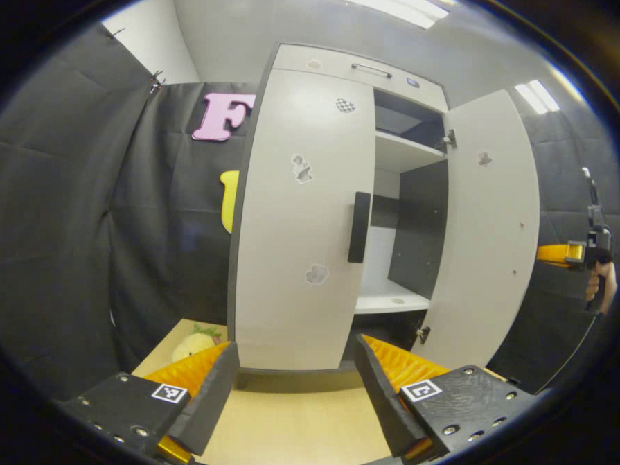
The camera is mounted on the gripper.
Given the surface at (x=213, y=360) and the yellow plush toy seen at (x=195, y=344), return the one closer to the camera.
the surface at (x=213, y=360)

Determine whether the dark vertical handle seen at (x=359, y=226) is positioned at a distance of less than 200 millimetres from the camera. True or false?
false

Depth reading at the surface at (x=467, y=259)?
441 millimetres

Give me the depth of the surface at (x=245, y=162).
403 millimetres

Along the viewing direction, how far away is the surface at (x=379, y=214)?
759 millimetres

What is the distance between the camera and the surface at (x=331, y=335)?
486 millimetres

